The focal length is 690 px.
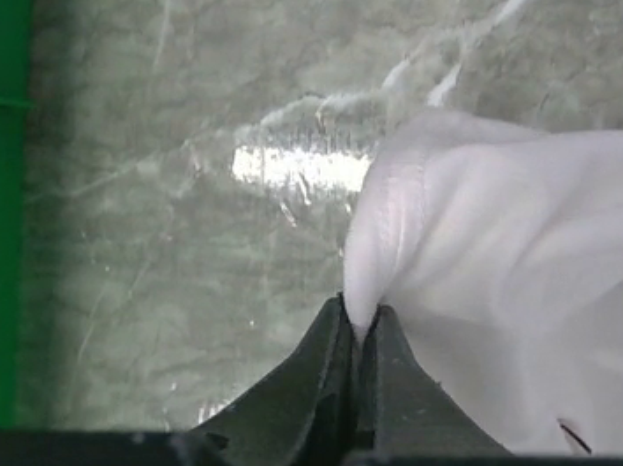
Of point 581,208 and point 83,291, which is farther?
point 83,291

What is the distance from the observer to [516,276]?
0.18m

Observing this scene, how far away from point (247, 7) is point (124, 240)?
0.09 m

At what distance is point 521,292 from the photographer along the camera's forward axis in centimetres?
18.3

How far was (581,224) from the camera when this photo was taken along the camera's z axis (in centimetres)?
17.8

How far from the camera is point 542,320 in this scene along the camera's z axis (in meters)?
0.19

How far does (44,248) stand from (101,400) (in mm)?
57

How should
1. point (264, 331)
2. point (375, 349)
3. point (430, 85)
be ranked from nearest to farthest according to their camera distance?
point (375, 349)
point (430, 85)
point (264, 331)

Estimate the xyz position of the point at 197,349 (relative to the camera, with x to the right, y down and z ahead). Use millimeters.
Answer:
(-38, 40, 243)

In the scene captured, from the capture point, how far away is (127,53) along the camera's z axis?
242 millimetres

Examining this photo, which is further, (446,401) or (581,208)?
(581,208)

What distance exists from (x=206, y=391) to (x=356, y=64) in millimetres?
122

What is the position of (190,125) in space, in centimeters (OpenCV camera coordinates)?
(-4.0, -3.6, 23.8)

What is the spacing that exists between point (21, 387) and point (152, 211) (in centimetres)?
8.3

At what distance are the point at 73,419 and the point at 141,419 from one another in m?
0.03

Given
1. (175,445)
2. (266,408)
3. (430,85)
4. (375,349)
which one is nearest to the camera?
(175,445)

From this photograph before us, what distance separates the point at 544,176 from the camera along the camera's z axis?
0.570ft

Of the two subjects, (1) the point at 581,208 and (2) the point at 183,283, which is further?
(2) the point at 183,283

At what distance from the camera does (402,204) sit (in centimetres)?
16.6

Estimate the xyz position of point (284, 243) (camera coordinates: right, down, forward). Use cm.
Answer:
(-0.8, 0.4, 23.3)

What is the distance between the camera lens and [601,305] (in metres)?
0.19

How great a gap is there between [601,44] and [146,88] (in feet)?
0.49

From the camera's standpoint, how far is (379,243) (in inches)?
6.39
